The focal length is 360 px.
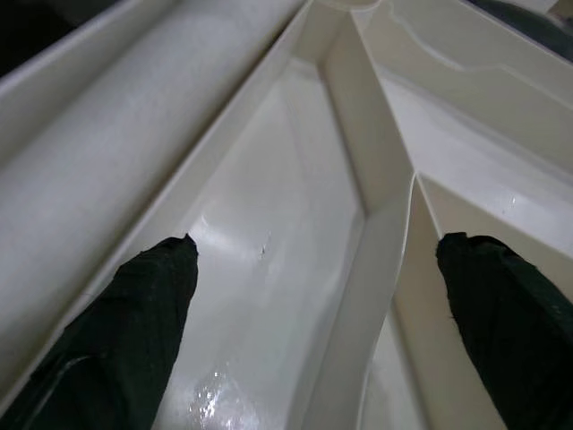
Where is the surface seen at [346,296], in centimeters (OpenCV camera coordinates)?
(2.3, 3.2, 14.0)

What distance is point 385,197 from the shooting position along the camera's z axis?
0.521ft

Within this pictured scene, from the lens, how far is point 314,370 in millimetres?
123

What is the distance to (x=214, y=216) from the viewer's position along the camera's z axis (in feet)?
0.45

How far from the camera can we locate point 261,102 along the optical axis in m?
0.18

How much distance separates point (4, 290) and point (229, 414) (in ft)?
0.22

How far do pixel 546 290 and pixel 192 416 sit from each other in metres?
0.09

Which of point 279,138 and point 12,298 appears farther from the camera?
point 279,138

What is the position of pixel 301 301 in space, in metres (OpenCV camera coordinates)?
(0.005, 0.033, 0.134)

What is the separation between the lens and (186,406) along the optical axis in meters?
0.10

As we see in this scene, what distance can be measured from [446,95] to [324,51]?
9.3 centimetres

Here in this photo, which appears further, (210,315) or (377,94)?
(377,94)

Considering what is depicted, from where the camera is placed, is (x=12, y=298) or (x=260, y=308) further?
(x=260, y=308)

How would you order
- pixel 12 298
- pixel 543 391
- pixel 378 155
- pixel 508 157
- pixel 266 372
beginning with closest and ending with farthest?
pixel 543 391 < pixel 12 298 < pixel 266 372 < pixel 378 155 < pixel 508 157

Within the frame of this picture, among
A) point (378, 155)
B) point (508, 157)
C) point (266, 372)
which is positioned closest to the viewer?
point (266, 372)

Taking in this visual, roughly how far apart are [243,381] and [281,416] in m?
0.02

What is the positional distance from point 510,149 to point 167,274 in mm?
251

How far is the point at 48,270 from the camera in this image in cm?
9.1

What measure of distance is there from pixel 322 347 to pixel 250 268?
0.04 metres

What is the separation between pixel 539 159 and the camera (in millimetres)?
251

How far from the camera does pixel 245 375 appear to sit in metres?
0.11

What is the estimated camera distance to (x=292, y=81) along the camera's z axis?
20.3cm

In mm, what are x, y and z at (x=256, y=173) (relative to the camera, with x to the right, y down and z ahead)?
(-14, -17, 157)
